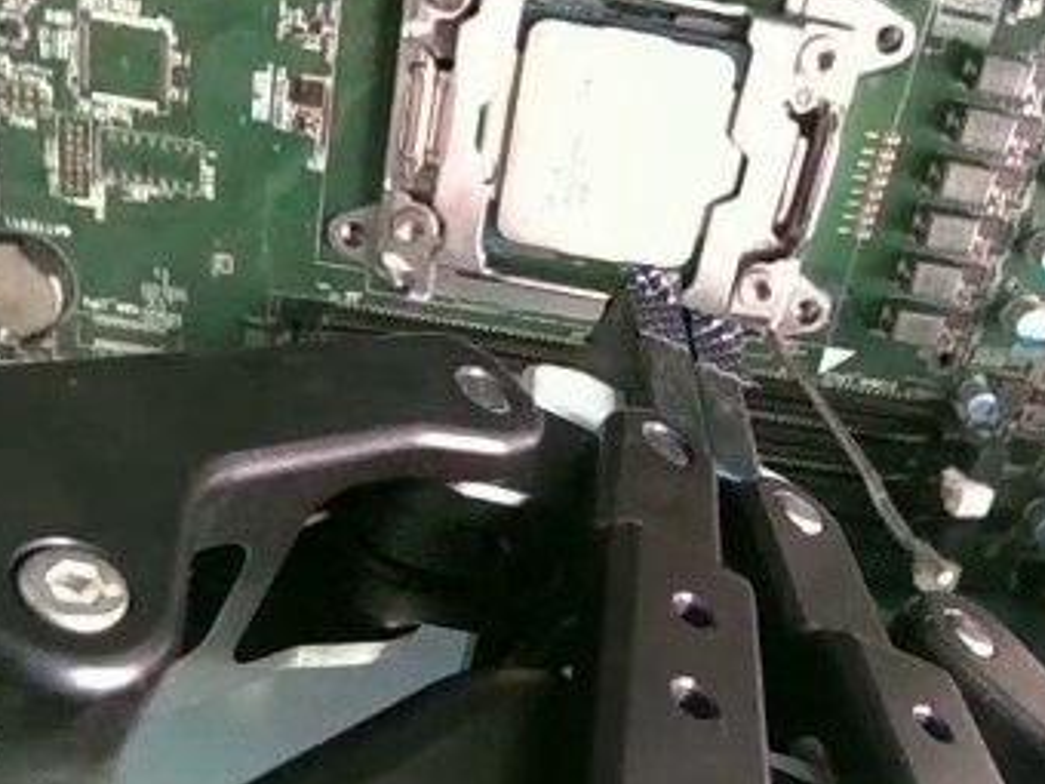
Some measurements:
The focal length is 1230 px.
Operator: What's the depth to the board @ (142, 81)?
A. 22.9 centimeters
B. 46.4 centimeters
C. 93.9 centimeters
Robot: A
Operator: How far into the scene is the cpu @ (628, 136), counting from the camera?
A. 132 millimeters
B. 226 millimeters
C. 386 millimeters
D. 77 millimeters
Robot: B
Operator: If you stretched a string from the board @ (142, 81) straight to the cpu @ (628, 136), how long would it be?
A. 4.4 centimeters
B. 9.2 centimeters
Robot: B
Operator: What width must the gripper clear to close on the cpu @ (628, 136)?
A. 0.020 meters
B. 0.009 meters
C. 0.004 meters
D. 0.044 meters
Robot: D
